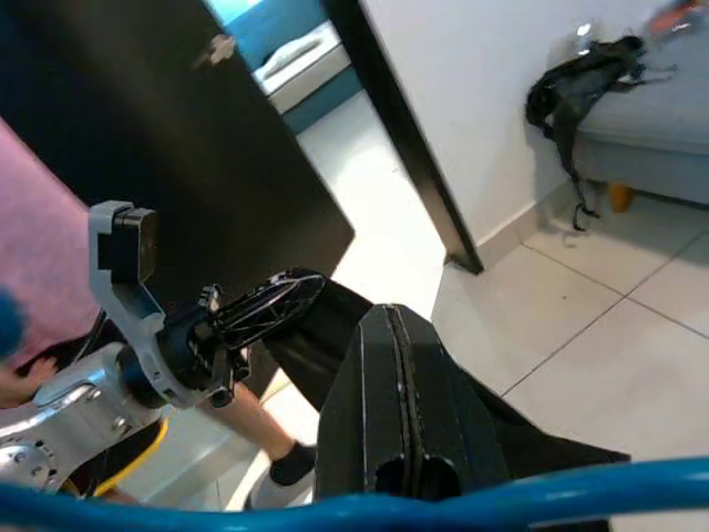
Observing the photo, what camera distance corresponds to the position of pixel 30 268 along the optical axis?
2.010 feet

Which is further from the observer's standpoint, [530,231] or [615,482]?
[530,231]

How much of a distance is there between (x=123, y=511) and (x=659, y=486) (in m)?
0.082

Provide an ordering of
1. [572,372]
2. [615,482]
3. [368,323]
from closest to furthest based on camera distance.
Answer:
[615,482], [368,323], [572,372]

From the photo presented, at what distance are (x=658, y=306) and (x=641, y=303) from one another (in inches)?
1.27

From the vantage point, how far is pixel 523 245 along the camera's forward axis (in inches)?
49.59

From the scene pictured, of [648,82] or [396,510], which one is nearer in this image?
[396,510]

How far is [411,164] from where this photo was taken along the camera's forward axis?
1.141m

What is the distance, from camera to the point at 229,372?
28.9 cm

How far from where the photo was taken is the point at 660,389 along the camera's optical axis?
0.863 m

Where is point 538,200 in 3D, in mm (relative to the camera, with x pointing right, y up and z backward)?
(493, 162, -1203)

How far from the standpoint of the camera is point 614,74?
1.011 m

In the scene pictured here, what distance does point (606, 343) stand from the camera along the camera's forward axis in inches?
38.48

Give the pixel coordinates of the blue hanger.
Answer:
(444,505)

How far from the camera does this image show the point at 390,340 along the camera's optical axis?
0.086 metres

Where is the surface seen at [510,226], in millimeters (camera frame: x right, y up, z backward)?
(414, 90, -1198)

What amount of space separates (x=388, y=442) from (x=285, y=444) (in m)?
1.134

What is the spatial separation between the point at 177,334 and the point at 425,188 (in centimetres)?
98.3
